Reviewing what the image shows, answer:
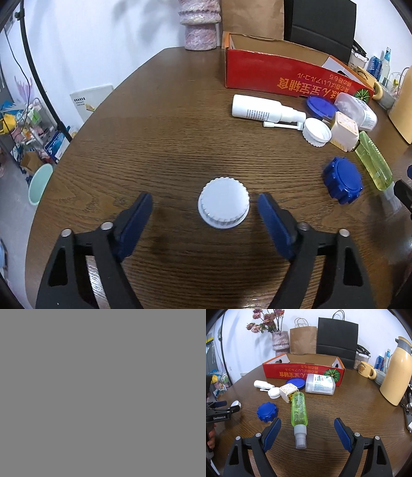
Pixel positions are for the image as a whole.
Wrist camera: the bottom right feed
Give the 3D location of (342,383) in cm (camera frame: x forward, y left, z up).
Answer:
(29.1, -13.9, 5.1)

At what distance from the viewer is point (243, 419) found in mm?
153

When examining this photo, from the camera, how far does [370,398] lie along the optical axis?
223 mm

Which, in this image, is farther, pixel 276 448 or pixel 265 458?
pixel 276 448

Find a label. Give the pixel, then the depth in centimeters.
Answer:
(319, 385), 20.8 centimeters

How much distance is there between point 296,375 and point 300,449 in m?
0.24

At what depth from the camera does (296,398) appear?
0.18m

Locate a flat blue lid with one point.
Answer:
(295, 383)

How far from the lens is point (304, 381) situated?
0.27 meters

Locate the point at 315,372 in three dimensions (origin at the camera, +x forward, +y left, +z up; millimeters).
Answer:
(256, -26, 80)

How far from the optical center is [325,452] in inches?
4.42

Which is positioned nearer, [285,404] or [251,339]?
[285,404]

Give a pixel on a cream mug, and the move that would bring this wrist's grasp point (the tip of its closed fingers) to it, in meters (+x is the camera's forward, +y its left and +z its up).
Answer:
(365, 370), offset (0.220, -0.333, 0.184)

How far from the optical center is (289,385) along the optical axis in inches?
8.38

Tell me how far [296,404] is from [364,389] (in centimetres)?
28.4

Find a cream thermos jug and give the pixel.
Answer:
(396, 373)

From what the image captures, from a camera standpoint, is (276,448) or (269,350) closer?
(276,448)

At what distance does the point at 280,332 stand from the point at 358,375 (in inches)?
22.46

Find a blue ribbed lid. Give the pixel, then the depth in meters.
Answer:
(267,411), 0.160 meters

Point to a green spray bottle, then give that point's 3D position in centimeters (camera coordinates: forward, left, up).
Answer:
(299, 408), at (15.4, 1.7, -2.4)

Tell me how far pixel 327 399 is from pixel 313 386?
0.06 metres

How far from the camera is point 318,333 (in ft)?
1.18

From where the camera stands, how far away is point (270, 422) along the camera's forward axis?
158mm
